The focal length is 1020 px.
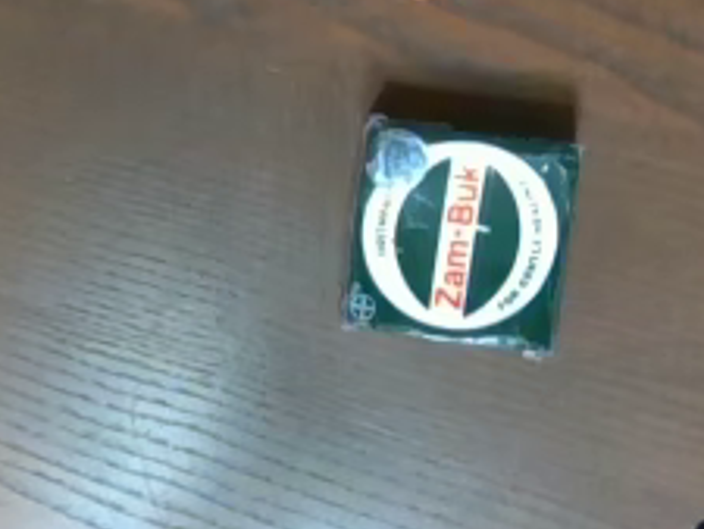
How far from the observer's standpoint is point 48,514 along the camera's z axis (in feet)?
1.147

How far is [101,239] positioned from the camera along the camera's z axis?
331mm

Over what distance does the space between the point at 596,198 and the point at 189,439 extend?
0.500ft

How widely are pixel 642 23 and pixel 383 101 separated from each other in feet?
0.260

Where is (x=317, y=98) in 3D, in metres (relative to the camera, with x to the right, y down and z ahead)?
(-0.012, -0.052, 0.323)

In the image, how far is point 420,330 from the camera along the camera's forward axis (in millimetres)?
311

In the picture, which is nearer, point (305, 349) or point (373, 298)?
point (373, 298)

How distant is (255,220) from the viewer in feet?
1.083

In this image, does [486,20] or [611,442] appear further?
[611,442]

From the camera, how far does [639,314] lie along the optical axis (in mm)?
335

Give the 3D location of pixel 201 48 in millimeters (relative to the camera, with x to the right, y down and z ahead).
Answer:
(-48, -69, 320)

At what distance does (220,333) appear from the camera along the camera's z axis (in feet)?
1.106

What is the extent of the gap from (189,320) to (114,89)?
0.264 feet

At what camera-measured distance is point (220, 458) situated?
0.345 m

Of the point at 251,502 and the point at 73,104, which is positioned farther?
the point at 251,502

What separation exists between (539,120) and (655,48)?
39 millimetres

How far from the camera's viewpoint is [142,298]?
335 mm

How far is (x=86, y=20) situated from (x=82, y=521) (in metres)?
0.173

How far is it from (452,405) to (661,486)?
0.228 feet

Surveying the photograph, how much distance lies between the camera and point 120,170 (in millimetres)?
327

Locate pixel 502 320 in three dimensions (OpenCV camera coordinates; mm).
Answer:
(42, 16, 310)
